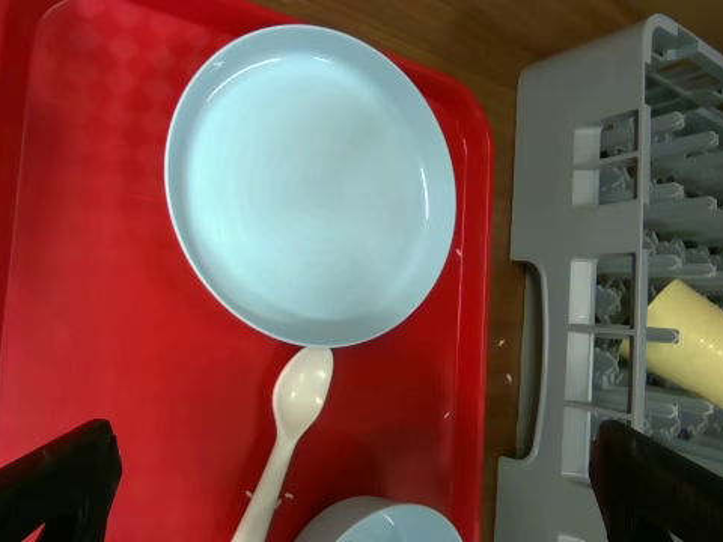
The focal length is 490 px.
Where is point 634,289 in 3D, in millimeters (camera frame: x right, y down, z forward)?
(170, 12, 303)

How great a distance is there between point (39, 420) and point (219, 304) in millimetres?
97

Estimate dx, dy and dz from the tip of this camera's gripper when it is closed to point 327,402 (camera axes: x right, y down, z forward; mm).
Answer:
(-19, 46, 202)

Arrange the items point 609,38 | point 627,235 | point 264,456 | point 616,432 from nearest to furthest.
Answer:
point 616,432, point 264,456, point 627,235, point 609,38

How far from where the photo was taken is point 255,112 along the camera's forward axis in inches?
10.91

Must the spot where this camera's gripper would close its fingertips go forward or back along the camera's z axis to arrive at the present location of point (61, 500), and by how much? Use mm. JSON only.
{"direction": "back", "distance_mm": 18}

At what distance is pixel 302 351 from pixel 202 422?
64 mm

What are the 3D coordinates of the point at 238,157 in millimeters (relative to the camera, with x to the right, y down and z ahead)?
(-68, -63, 272)

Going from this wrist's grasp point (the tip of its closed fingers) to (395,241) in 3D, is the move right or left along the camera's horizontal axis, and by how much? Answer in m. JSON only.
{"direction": "right", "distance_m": 0.024}

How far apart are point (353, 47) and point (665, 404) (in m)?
0.315

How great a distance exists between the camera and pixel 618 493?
8.6cm

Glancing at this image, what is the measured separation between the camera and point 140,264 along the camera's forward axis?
0.810ft

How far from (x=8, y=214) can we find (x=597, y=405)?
1.152ft

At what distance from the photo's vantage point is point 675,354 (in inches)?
13.97

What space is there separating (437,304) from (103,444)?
274 mm

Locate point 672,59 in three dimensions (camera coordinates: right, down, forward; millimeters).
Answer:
(217, -148, 339)

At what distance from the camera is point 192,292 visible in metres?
0.259

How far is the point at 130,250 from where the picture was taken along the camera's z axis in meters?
0.245

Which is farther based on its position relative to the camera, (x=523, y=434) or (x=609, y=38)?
(x=523, y=434)

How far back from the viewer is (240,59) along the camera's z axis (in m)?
0.265

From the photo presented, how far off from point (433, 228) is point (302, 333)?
116 mm

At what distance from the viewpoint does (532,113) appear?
37.9 cm

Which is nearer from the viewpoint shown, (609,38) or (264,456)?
(264,456)

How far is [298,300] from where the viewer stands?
0.287 metres

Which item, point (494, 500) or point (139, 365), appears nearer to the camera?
point (139, 365)

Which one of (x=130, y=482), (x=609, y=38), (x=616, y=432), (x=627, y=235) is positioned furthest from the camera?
(x=609, y=38)

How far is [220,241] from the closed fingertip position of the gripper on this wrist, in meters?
0.192
